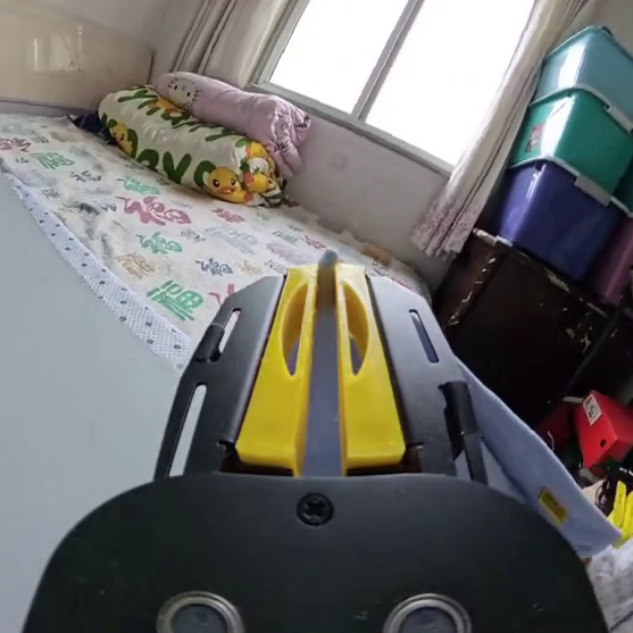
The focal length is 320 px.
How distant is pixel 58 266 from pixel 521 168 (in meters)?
2.072

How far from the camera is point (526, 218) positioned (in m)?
1.258

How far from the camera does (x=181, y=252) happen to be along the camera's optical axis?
94.8 centimetres

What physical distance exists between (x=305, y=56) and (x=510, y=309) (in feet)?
8.203

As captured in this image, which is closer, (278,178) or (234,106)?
(234,106)

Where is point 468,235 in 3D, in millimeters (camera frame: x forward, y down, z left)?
(1754, -464, -926)

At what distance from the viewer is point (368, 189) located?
2.104 meters

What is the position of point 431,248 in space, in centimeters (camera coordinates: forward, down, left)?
(196.4, -42.9, -75.2)

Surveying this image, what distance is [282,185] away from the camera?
2.195 meters

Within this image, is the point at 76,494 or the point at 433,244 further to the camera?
the point at 433,244

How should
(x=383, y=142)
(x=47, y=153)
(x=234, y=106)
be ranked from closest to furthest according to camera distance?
(x=47, y=153)
(x=234, y=106)
(x=383, y=142)

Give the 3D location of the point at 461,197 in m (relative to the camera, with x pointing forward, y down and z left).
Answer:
(1.752, -0.713, -0.908)

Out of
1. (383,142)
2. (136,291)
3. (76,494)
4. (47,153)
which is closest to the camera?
(76,494)

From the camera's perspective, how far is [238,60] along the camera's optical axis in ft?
6.225

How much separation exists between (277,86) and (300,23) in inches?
25.79

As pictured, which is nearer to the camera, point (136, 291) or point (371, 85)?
point (136, 291)

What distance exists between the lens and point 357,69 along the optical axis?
2.024m

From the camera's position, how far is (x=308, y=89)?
7.209ft

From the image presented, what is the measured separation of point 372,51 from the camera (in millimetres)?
1927

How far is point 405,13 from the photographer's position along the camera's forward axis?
169.7 cm

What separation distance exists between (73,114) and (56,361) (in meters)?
2.565

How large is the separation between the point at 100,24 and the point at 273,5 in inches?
57.34

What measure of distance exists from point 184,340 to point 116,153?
1.568 m
